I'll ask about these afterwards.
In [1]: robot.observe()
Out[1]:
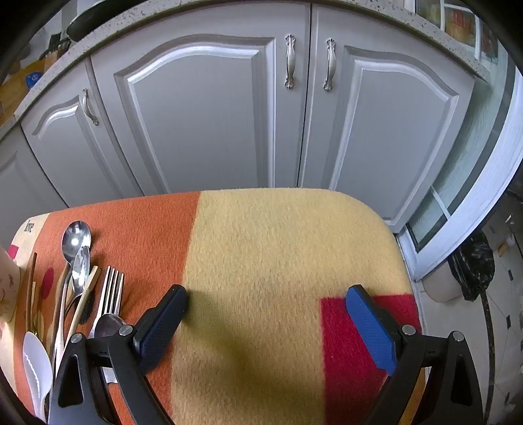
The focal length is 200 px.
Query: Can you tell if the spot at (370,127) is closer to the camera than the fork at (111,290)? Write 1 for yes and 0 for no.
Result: 0
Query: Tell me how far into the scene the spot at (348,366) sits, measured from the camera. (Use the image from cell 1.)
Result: Maybe 8.6 centimetres.
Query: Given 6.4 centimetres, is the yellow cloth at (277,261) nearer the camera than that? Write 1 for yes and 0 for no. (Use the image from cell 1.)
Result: 0
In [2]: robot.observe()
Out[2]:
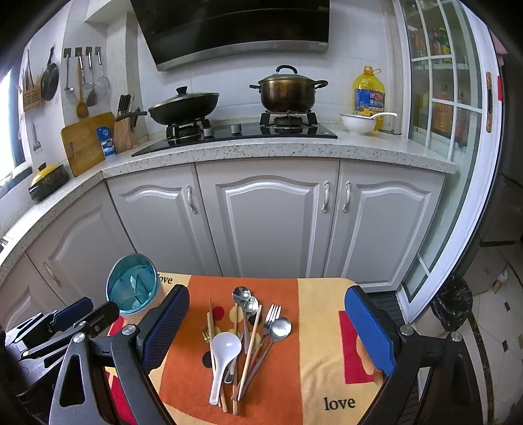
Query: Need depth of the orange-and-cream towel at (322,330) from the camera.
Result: The depth is 34.9 centimetres.
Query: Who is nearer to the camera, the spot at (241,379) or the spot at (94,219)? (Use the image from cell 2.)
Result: The spot at (241,379) is closer to the camera.
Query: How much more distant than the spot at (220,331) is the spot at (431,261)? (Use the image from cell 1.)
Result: Close to 40.9 centimetres.
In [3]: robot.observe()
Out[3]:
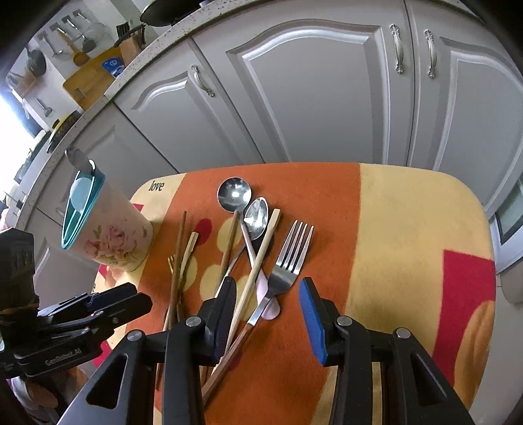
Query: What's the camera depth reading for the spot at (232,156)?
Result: Depth: 65.4 centimetres.
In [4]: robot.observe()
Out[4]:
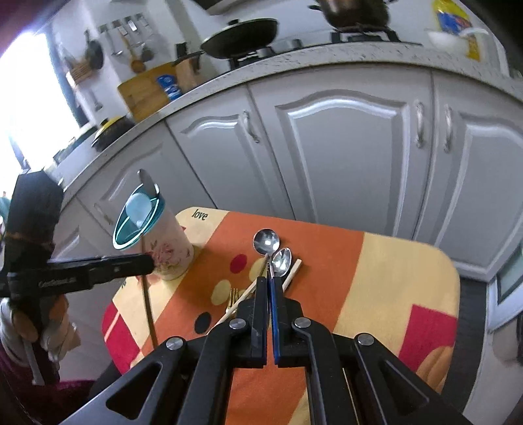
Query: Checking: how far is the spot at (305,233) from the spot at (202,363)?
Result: Roughly 26.8 centimetres in a straight line.
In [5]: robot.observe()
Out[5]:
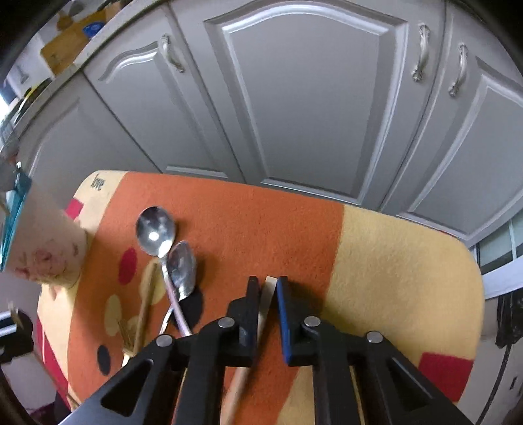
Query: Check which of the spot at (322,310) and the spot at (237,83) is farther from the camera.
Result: The spot at (237,83), I'd say.
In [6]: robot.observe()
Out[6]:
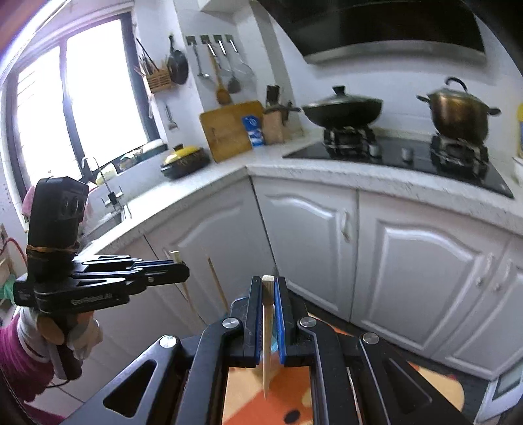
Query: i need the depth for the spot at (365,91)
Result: Maybe 69.9 centimetres.
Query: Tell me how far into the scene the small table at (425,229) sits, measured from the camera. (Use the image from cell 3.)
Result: Depth: 13.7 centimetres.
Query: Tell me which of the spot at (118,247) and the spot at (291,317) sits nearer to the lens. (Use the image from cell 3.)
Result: The spot at (291,317) is the nearer one.
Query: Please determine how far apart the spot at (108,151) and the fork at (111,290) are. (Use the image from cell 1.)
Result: Looks like 48.2 centimetres.
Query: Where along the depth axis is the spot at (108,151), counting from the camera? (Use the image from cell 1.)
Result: Estimated at 38.1 centimetres.
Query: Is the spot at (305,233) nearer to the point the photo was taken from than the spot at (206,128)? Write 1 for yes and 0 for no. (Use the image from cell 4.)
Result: 1
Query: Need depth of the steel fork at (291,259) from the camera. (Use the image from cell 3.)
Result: Maybe 17.3 centimetres.
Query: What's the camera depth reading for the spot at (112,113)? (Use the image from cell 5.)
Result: Somewhere near 48.3 centimetres.
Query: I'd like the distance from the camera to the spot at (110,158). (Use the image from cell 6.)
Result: 89.1 centimetres, roughly.
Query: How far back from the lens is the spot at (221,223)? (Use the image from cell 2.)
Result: I'd say 71.8 centimetres.
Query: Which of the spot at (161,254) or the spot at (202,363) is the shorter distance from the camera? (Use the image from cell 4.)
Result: Going with the spot at (202,363).
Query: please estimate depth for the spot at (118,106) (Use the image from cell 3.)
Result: Roughly 49.5 centimetres.
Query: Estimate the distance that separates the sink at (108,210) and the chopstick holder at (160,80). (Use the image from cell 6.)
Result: Straight line: 76.6 centimetres.
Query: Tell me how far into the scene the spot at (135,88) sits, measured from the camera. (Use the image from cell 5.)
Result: About 37.1 centimetres.
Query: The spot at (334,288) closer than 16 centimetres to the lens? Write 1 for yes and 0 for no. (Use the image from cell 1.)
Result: 1
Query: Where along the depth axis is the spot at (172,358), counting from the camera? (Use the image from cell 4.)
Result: 5.6 centimetres.
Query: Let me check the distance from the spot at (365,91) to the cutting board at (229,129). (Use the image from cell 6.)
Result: About 72.6 centimetres, straight-line.
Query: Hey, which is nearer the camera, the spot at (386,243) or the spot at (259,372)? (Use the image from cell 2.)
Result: The spot at (259,372) sits closer.
